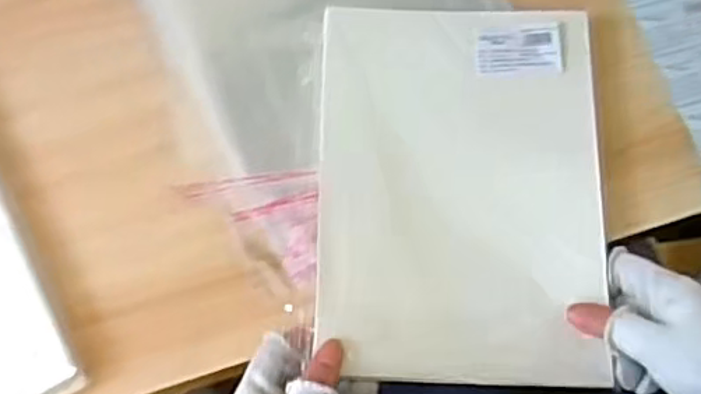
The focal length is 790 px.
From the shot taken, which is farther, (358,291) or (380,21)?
(380,21)

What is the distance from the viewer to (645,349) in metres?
0.468

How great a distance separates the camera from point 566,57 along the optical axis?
1.808 feet

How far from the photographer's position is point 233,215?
0.527 m

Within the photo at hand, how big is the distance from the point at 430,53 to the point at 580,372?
0.773 feet

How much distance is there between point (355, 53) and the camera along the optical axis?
0.551 metres

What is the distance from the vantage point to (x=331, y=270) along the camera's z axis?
499mm

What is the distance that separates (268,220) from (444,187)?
0.398 ft

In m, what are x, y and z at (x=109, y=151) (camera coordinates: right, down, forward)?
(-0.169, -0.032, 0.553)

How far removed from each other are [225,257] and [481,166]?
0.184 m

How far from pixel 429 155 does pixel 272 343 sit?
0.168 metres

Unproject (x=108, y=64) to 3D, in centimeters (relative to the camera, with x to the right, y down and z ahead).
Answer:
(-17.6, -9.6, 57.3)

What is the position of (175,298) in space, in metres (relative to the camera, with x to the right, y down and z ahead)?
(-0.117, 0.067, 0.529)

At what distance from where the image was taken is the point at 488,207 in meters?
0.531

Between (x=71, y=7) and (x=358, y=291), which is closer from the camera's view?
(x=358, y=291)

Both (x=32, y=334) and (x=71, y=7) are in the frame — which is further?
(x=71, y=7)

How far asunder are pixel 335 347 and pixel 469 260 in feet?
0.363

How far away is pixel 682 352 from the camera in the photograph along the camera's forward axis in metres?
0.456

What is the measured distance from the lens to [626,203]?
53.2 centimetres

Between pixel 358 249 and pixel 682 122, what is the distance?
0.245 m

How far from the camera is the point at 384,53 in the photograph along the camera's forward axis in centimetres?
55.4
